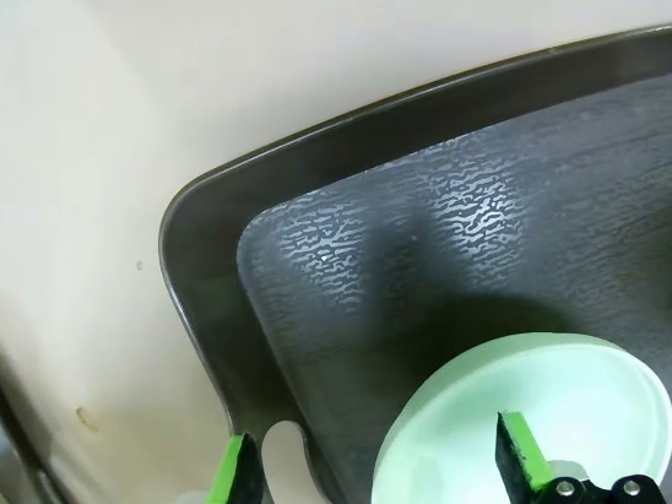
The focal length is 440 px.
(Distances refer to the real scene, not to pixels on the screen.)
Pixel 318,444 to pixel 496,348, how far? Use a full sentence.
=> The distance of pixel 318,444 from pixel 496,348 is about 3.5 inches.
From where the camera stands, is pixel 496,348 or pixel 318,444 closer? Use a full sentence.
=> Between pixel 496,348 and pixel 318,444, the one that comes first in depth is pixel 496,348.
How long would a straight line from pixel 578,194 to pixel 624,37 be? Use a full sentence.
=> As the crow flies, pixel 578,194 to pixel 624,37 is 3.0 inches.
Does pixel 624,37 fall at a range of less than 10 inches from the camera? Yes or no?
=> yes
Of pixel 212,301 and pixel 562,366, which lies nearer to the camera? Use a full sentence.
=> Checking pixel 212,301 against pixel 562,366, the one with less depth is pixel 562,366.
